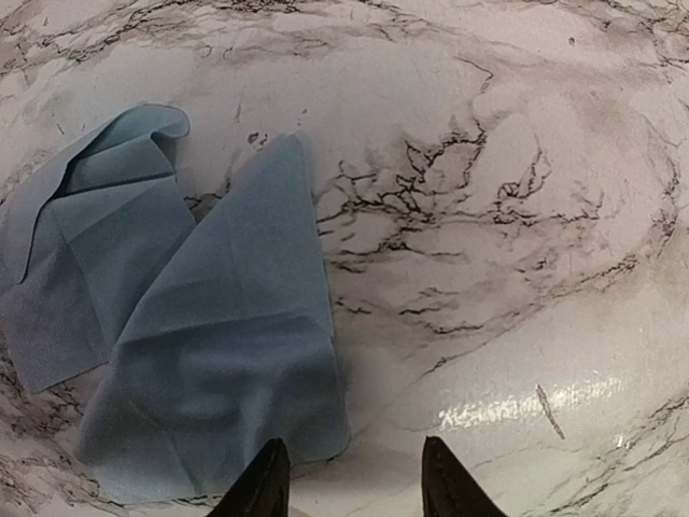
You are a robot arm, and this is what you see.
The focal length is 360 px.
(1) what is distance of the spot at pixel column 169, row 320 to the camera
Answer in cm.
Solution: Roughly 12 cm.
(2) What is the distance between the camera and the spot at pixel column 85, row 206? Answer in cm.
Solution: 12 cm.
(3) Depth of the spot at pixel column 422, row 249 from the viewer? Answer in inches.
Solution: It's about 5 in away.
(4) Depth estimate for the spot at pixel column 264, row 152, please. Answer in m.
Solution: Roughly 0.12 m from the viewpoint.
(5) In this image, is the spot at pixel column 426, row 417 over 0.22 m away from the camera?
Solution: no
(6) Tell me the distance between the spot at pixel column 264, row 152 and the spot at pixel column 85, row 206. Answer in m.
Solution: The distance is about 0.08 m.
